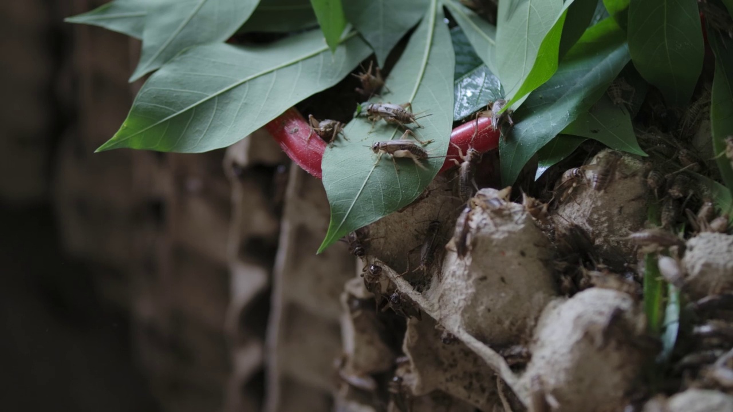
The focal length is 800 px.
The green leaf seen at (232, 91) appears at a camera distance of 28 cm.
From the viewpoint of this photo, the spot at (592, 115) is 25 cm away.
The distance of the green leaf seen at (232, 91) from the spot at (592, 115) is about 12 cm.
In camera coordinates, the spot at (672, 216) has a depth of 24 cm.
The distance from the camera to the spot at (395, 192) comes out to 25 cm.
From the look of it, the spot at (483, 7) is 29 cm from the camera.
